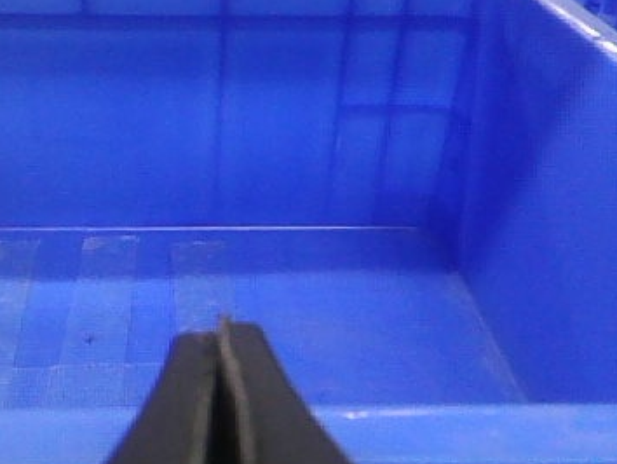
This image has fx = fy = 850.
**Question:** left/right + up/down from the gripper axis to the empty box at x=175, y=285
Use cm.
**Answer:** You'd move 1.6 cm to the left and 13.5 cm down.

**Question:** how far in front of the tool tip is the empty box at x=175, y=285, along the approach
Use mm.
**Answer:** Something like 274 mm.

